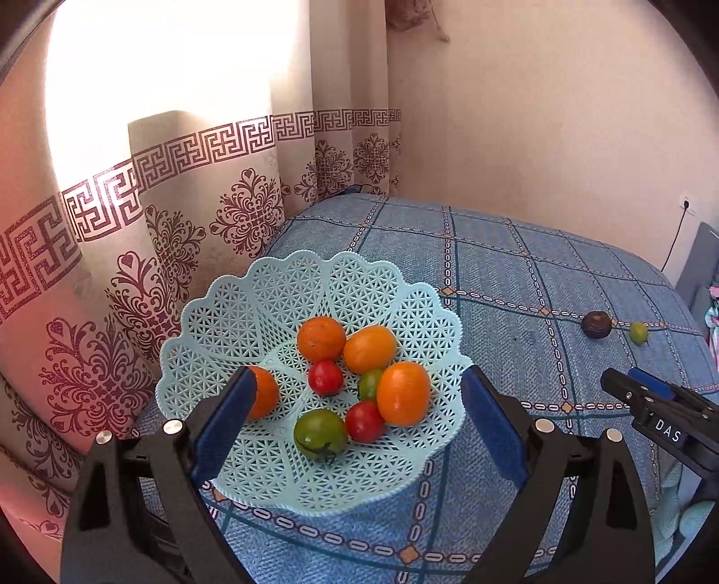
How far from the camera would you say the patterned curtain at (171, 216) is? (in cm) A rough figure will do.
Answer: About 29 centimeters.
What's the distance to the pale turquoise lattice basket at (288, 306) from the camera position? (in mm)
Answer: I'd say 252 millimeters.
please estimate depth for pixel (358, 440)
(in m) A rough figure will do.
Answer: Somewhere near 0.16 meters.
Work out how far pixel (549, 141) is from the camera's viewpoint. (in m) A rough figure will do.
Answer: 0.75 meters from the camera.
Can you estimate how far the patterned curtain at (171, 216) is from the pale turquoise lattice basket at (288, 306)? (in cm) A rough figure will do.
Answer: roughly 21 centimeters
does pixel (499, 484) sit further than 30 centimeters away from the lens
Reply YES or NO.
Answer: NO
